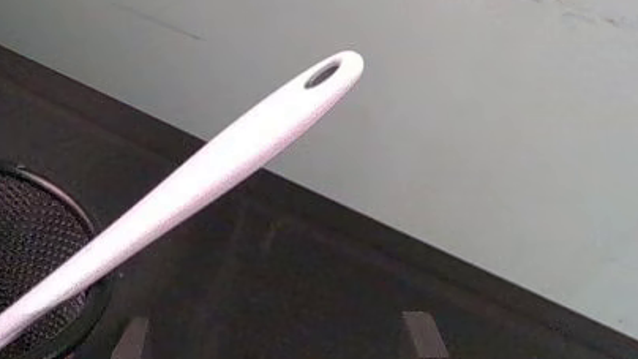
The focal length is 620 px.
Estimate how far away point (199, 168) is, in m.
0.162
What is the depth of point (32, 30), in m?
0.830
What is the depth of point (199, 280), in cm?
33.0
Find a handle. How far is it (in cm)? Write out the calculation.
Position in the image: (281, 119)
Edges: (157, 187), (182, 219)
Apparent size = sqrt((182 - 157)**2 + (219 - 187)**2) = 41 px
Physical size ~ 1.1 cm
Distance = focal length * physical size / apparent size = 620 * 1.1 / 41 = 16.6 cm
